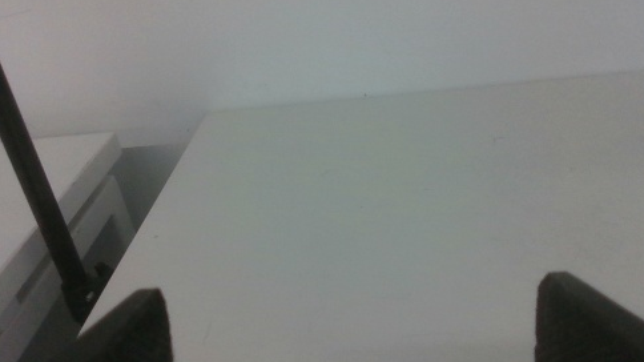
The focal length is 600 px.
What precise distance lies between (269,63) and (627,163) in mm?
346

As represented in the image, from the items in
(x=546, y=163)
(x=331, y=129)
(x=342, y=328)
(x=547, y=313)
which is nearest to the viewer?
(x=547, y=313)

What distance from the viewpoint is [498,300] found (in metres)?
0.340

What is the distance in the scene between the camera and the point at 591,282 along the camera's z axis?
342mm

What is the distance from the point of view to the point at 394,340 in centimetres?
32.5

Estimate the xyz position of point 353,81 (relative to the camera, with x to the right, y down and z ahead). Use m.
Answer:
(0.032, -0.103, 0.620)

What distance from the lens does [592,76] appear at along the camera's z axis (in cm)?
59.8

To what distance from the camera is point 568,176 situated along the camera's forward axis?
1.454ft

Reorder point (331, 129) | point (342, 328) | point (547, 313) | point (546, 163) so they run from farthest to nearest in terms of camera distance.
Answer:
point (331, 129) > point (546, 163) > point (342, 328) > point (547, 313)

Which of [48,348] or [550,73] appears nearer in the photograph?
[48,348]

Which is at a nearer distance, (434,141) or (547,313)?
(547,313)

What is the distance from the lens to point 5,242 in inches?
18.26

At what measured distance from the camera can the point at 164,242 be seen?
440 millimetres

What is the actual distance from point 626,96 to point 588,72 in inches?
2.25

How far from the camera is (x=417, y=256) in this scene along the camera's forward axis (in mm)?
385

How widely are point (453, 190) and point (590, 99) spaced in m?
0.205

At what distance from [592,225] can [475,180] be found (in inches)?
3.70

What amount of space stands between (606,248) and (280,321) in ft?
0.664

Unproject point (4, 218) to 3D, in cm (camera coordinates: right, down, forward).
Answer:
(-25.6, 3.1, 49.8)

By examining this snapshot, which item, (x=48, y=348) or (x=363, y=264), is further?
(x=48, y=348)

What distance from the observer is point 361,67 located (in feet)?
2.004

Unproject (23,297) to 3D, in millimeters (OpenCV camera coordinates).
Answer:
(-221, 86, 457)

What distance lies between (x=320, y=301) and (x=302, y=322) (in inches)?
0.76
